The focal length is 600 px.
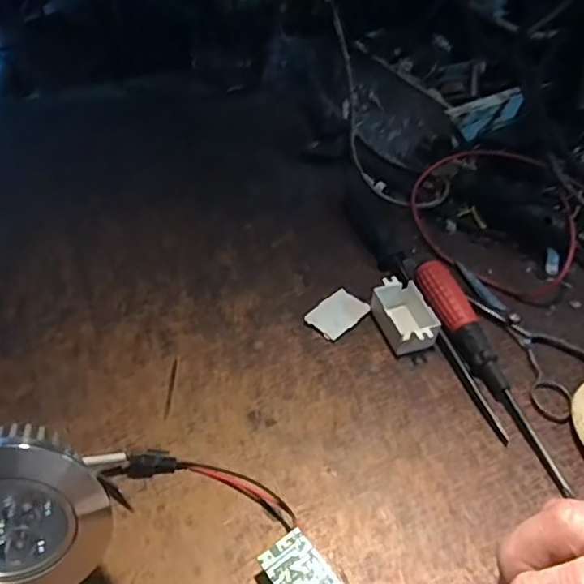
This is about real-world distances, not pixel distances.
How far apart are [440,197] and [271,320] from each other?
0.616 ft

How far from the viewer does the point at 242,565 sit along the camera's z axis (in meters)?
0.284

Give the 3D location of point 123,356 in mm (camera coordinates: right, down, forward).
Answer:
(-102, 39, 363)

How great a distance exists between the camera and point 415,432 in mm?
337

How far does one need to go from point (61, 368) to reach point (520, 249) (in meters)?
0.327

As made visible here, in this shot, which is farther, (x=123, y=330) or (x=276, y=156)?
(x=276, y=156)

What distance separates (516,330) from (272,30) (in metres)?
0.372

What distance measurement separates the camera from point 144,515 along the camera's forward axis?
296 millimetres

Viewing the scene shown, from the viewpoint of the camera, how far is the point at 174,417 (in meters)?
0.336

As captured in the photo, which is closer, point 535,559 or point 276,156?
point 535,559

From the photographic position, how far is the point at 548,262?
1.426 ft

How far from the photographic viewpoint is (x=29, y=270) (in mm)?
406

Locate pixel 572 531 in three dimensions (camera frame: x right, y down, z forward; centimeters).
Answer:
(11.0, 9.4, 23.6)

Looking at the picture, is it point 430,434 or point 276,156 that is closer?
point 430,434

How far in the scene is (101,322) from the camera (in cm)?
38.0

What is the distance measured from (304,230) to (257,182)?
0.256 ft

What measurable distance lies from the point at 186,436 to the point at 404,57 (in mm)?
429

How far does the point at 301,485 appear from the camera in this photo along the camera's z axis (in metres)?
0.313

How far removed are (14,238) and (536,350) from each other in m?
0.363

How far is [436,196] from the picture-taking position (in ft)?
1.580

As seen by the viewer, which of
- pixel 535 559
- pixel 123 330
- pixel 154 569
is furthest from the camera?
pixel 123 330

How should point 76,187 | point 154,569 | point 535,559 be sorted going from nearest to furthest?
point 535,559 < point 154,569 < point 76,187

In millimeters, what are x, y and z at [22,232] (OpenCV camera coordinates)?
(-194, -43, 430)
